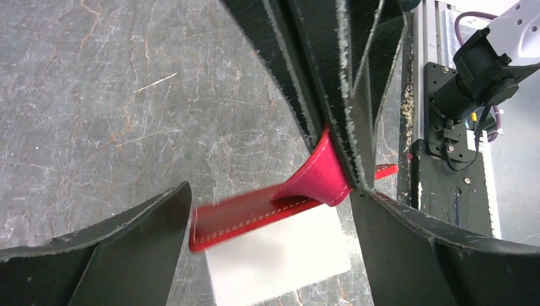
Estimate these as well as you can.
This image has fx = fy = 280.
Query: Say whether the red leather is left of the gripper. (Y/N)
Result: N
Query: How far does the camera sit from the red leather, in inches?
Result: 4.0
